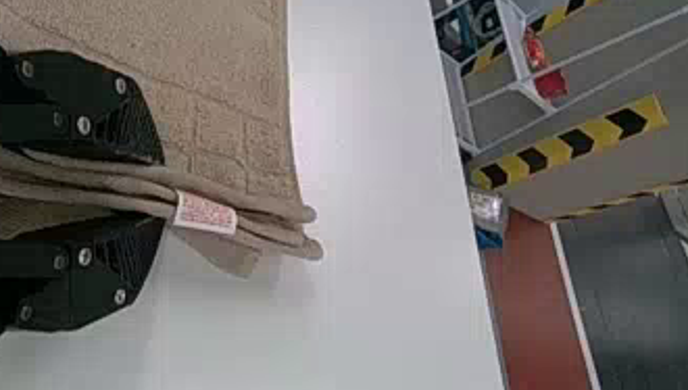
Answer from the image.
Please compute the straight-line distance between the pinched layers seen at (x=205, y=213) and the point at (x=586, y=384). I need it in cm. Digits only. 284.7
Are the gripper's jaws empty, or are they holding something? Holding something
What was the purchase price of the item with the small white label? The photo cannot show its price.
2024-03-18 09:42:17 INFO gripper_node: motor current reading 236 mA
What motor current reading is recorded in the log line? 236 mA
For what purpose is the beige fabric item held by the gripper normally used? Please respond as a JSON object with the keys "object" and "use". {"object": "towel", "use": "drying the body, hands or other wet surfaces"}
